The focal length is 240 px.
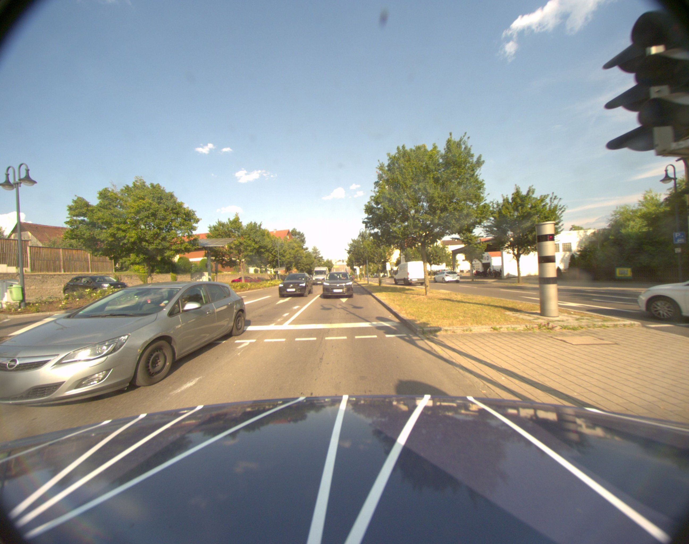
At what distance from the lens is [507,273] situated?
28513 millimetres

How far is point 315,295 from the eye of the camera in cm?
1800

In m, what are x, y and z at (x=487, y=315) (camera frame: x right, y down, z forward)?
(4.50, 1.31, 7.70)

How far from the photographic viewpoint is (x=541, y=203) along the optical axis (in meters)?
19.8

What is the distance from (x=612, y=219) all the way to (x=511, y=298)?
23.7m

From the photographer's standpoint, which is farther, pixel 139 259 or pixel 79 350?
pixel 139 259

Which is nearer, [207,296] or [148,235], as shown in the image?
[207,296]

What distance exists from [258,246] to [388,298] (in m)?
17.4

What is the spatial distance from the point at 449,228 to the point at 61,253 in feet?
116

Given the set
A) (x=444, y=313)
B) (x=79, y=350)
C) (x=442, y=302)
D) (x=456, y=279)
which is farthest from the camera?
(x=456, y=279)

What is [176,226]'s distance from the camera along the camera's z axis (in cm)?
1632

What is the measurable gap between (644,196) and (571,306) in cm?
2679

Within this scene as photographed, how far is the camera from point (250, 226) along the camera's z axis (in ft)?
87.6

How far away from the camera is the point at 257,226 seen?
87.1 ft

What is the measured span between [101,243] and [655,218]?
36.6 metres

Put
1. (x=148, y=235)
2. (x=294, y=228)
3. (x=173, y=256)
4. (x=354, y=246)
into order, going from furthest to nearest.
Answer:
1. (x=294, y=228)
2. (x=354, y=246)
3. (x=173, y=256)
4. (x=148, y=235)

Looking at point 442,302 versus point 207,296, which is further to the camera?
point 442,302

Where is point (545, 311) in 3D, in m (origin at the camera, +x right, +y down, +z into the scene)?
(5.58, 1.04, 6.78)

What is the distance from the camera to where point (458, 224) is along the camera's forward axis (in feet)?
34.7

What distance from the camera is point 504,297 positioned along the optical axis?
42.6 feet

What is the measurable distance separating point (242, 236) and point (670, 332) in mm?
27955

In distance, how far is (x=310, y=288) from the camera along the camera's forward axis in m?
17.7

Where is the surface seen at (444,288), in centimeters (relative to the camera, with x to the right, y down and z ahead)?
(845, 117, 2083)
